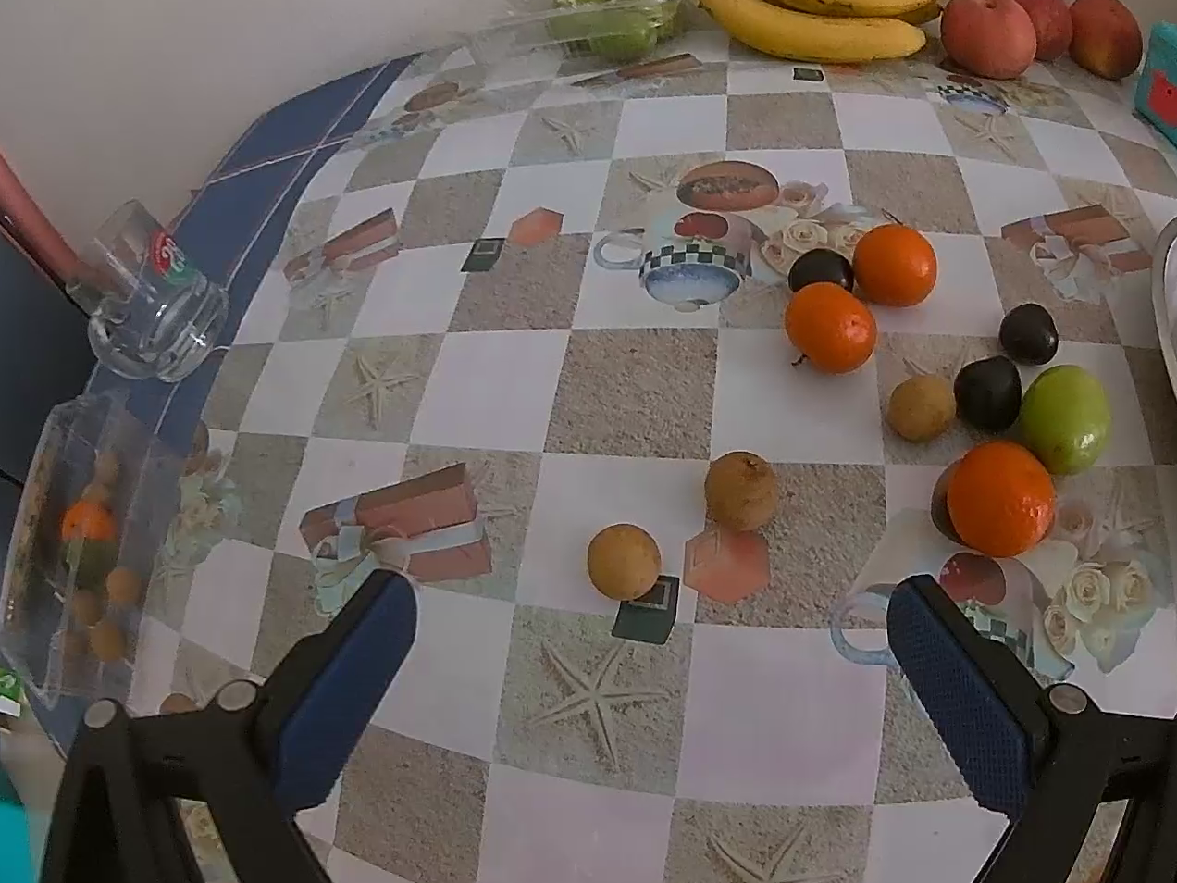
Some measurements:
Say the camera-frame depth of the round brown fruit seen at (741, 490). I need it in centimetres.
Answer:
18.1 cm.
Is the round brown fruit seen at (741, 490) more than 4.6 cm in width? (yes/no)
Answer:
No.
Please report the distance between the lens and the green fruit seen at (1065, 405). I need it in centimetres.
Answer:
15.6 cm.
